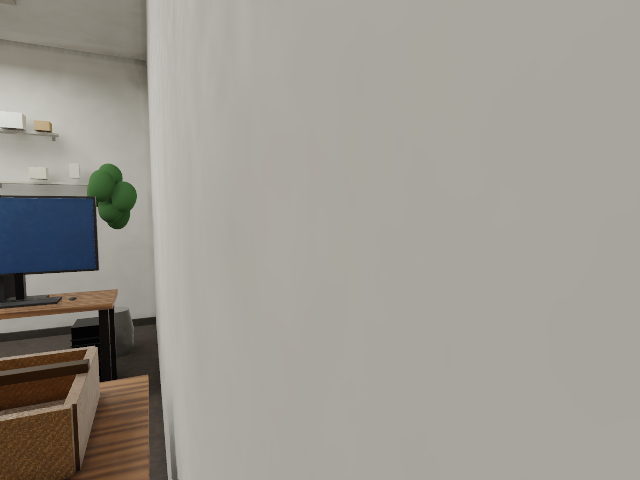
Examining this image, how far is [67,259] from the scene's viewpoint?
109.31 inches

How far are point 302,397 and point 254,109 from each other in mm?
134

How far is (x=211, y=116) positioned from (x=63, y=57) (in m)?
5.14

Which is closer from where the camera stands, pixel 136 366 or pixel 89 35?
pixel 136 366

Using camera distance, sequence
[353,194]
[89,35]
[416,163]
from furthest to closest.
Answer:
[89,35] → [353,194] → [416,163]

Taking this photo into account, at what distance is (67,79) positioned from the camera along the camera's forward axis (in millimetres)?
4212

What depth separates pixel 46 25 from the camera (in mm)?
3656

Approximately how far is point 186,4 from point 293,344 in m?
0.46

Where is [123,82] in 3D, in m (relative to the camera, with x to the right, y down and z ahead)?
(-2.327, -1.865, 4.441)

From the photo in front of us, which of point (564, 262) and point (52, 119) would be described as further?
point (52, 119)

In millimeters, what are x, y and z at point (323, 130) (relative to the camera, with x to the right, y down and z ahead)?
(1, -34, 115)

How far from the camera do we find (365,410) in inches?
3.84

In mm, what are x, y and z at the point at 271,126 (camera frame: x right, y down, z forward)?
(-21, -49, 162)

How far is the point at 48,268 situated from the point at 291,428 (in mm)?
3247

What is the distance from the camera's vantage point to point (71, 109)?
4246 mm

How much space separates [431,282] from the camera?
0.240ft

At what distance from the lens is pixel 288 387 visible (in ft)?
0.50

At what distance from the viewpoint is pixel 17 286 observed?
2.67m

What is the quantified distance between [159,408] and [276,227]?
3.02 m

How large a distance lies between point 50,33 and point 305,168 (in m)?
5.05

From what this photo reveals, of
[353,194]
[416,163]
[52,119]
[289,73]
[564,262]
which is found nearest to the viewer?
[564,262]

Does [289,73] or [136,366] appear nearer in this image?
[289,73]

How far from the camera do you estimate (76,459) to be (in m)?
0.96
